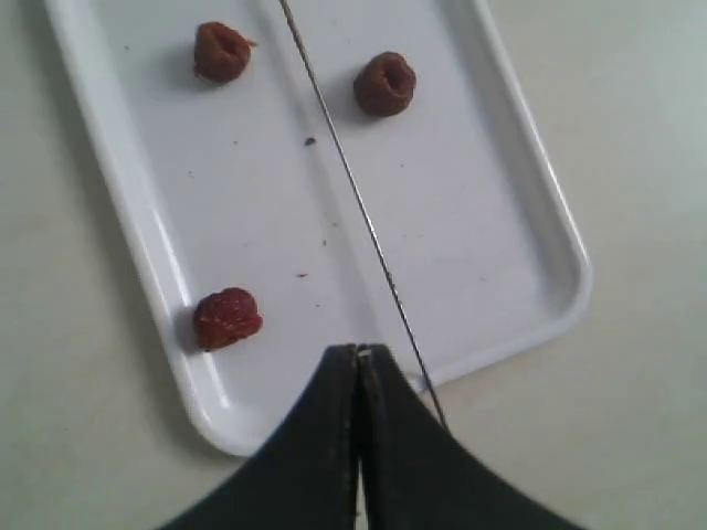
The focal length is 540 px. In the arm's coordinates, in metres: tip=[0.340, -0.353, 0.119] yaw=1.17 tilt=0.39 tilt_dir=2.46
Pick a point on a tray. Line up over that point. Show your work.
Tray: at (227, 203)
Spot straight below the gripper: (323, 312)
Offset right in the image ≈ -0.044 m
Offset up in the image ≈ 0.051 m
Image right, in the arm's axes = (cos(yaw), sin(yaw)) = (cos(1.17), sin(1.17)) = (0.390, 0.921)
Image up, in the arm's axes = (-sin(yaw), cos(yaw)) = (-0.921, 0.390)
Move = offset right · image right + offset up · image up = -0.044 · (0.390, 0.921) + 0.051 · (-0.921, 0.390) = (-0.064, -0.021) m
Target = tip + move = (0.340, -0.353) + (-0.064, -0.021) = (0.276, -0.374) m
Distance to move = √((-0.064)² + (-0.021)²) = 0.067 m
Lined up already (within 0.02 m)? 0.067 ≥ 0.02, so no
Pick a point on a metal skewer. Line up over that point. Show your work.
Metal skewer: at (295, 30)
Spot straight below the gripper: (323, 312)
Offset right in the image ≈ -0.013 m
Offset up in the image ≈ 0.135 m
Image right, in the arm's axes = (cos(yaw), sin(yaw)) = (cos(1.17), sin(1.17)) = (0.390, 0.921)
Image up, in the arm's axes = (-sin(yaw), cos(yaw)) = (-0.921, 0.390)
Move = offset right · image right + offset up · image up = -0.013 · (0.390, 0.921) + 0.135 · (-0.921, 0.390) = (-0.129, 0.041) m
Target = tip + move = (0.340, -0.353) + (-0.129, 0.041) = (0.211, -0.312) m
Distance to move = √((-0.129)² + 0.041²) = 0.135 m
Lined up already (within 0.02 m)? 0.135 ≥ 0.02, so no
